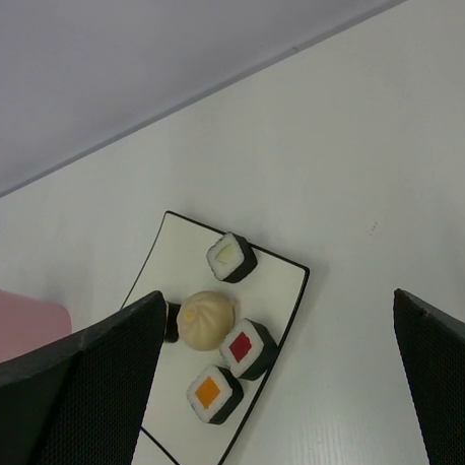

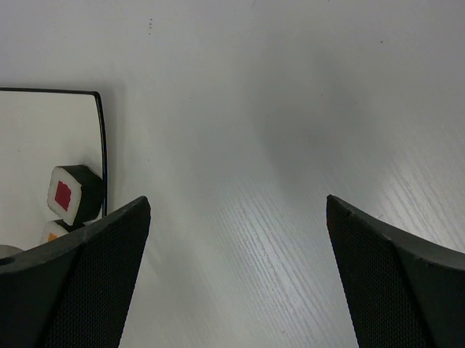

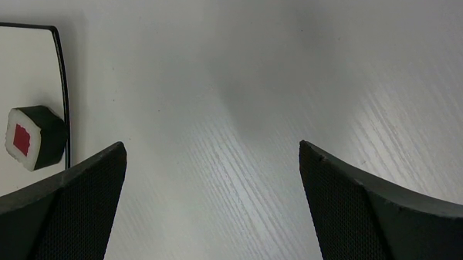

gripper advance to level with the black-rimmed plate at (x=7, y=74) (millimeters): 117
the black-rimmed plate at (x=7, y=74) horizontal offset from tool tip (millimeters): left: 184
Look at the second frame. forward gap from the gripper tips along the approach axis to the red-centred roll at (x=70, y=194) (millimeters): 64
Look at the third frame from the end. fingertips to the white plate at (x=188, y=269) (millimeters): 321
